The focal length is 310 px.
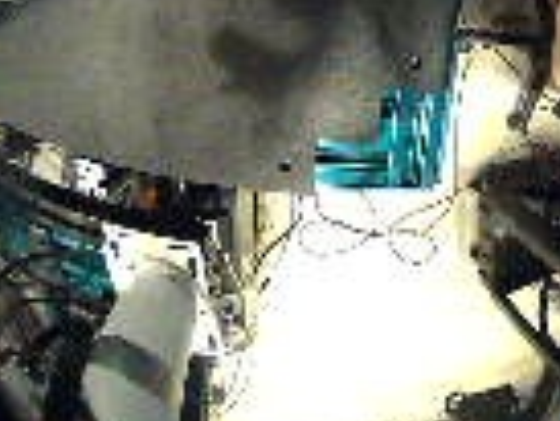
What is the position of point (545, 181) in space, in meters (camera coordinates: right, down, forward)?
(0.866, -0.024, 0.801)

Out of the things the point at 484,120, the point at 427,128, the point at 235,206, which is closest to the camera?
the point at 427,128

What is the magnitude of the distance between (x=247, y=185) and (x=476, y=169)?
3.596 ft

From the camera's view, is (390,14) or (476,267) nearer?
(390,14)

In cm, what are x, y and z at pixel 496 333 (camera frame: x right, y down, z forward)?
(105.8, 79.9, 150.9)

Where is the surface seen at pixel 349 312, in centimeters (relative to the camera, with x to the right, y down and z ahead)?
(26.4, 45.8, 143.8)

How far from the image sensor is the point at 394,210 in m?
1.164

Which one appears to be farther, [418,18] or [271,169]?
[271,169]

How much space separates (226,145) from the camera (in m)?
0.259

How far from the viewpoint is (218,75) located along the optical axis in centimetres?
23.6

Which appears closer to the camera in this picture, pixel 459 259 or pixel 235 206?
pixel 235 206

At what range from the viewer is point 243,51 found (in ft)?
0.736

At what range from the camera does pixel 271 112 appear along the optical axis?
0.242 meters

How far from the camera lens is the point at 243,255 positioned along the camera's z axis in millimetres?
949

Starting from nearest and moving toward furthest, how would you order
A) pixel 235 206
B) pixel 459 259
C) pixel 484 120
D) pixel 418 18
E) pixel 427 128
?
pixel 418 18, pixel 427 128, pixel 235 206, pixel 484 120, pixel 459 259

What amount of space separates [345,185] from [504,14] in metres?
1.086

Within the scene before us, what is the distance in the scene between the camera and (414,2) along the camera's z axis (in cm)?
18.4

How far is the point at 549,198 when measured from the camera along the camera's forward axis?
830 mm

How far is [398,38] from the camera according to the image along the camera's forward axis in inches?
7.87

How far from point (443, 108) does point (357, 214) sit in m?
0.981

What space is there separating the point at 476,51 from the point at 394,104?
0.941 metres

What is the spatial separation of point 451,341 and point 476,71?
55.09 inches

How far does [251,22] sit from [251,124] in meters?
0.076
